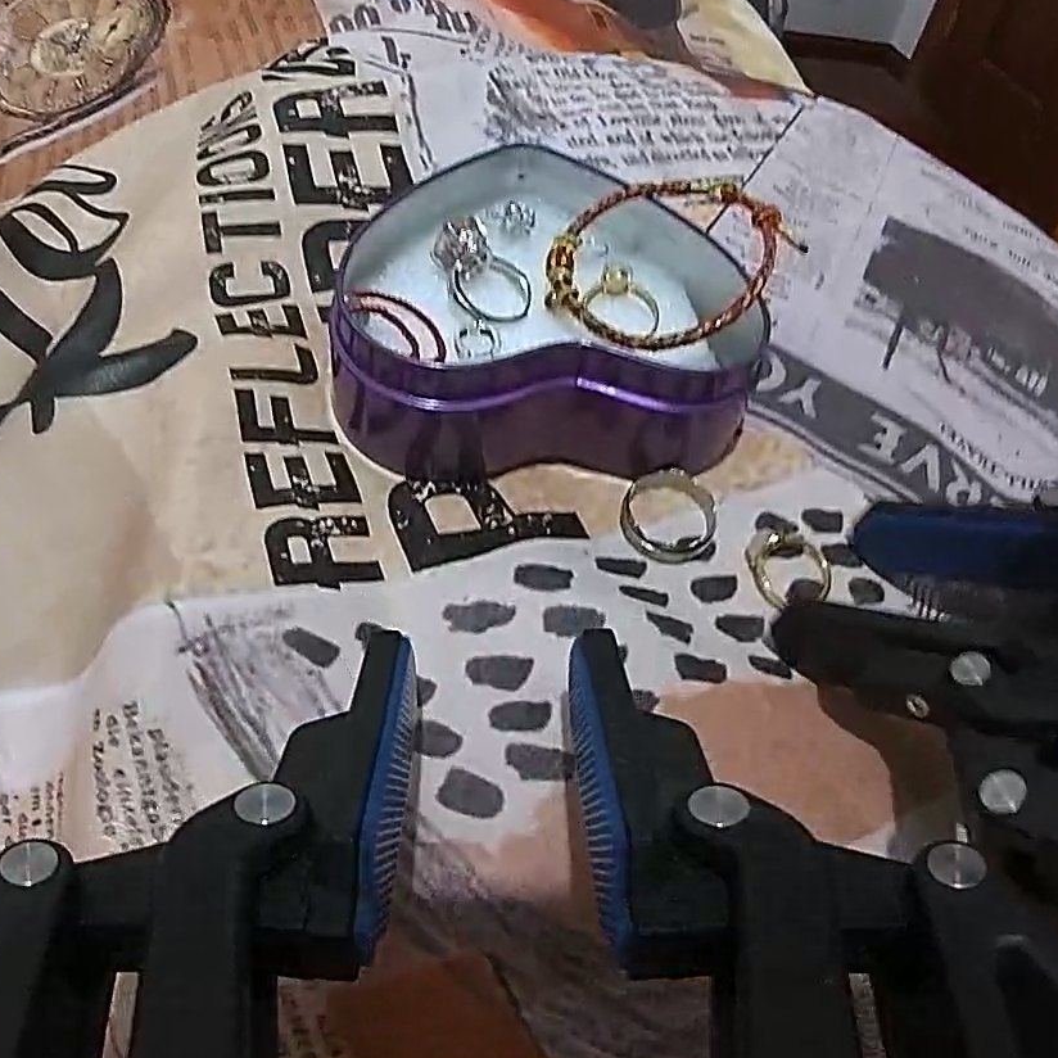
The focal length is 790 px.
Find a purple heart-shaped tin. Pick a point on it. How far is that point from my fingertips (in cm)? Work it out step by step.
Where the fingertips would meet: at (495, 663), depth ≈ 13.1 cm
Purple heart-shaped tin: at (532, 399), depth ≈ 16.3 cm
Forward = object depth − fingertip depth = 16.3 − 13.1 = 3.2 cm
Right of the fingertips ≈ 0.8 cm
Down from the fingertips ≈ -4.7 cm
Total distance = √(forward² + right² + down²) = √(3.2² + 0.8² + (-4.7)²) = 5.7 cm
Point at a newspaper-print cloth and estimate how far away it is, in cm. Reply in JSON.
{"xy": [45, 529], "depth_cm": 15.3}
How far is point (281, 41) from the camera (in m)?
0.389
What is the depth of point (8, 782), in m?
0.122
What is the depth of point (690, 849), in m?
0.074
